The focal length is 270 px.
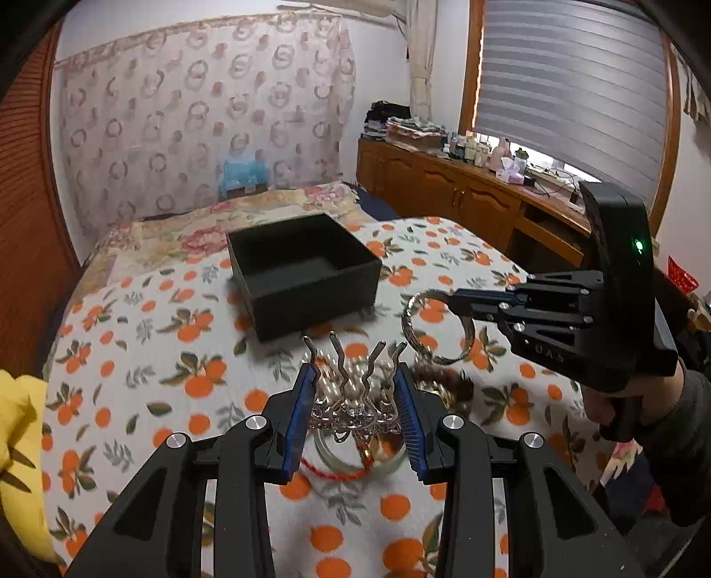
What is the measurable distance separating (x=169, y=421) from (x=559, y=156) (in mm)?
1957

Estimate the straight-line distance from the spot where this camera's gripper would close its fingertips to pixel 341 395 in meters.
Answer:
0.067

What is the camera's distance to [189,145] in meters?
1.434

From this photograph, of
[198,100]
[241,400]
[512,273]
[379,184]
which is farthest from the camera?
[379,184]

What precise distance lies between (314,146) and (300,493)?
2238 mm

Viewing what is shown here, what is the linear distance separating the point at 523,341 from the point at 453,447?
106 mm

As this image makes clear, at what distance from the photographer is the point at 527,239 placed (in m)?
1.298

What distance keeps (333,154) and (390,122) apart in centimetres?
56.9

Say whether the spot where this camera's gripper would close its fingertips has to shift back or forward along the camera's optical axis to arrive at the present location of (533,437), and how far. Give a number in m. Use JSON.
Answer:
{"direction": "back", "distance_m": 0.070}

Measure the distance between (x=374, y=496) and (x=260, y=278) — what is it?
26.0 cm

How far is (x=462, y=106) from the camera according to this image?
59.82 inches

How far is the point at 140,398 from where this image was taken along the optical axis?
17.5 cm

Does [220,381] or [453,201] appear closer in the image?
[220,381]

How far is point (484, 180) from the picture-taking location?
1249mm

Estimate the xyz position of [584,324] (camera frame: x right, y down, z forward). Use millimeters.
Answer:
(141, 14, 124)

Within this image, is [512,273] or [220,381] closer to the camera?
[220,381]

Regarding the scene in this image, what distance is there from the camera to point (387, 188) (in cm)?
198.0

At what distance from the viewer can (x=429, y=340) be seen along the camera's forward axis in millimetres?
265

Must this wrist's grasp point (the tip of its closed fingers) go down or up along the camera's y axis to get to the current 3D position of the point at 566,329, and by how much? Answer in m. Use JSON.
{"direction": "up", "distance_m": 0.019}

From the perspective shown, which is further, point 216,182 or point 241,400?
point 216,182

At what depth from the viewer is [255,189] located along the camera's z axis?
170.8cm

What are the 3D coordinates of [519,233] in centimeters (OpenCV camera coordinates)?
(87.6, -36.9, 123.4)

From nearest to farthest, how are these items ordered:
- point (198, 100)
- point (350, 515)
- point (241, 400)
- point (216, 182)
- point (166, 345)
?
point (350, 515) → point (241, 400) → point (166, 345) → point (198, 100) → point (216, 182)

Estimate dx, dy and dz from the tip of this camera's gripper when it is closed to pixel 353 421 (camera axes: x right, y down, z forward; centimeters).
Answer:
(-0.1, 3.3, 1.6)

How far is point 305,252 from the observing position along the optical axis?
344 mm

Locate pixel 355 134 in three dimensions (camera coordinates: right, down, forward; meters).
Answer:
(0.000, -1.441, 2.029)

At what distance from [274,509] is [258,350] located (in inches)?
5.51
